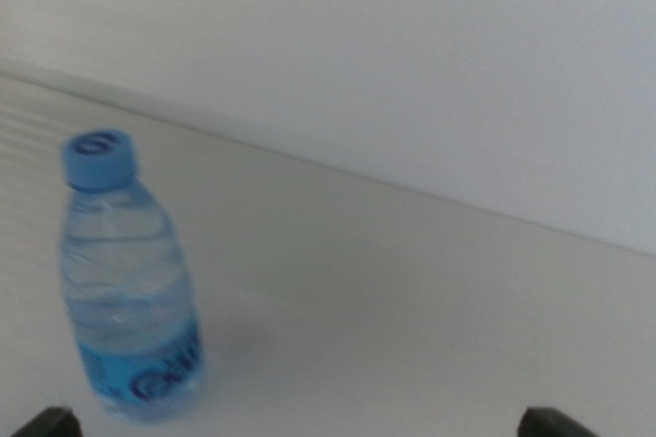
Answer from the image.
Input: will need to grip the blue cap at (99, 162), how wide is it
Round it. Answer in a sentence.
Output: From the image, the width of the blue cap at (99, 162) is estimated at 0.03 meters.
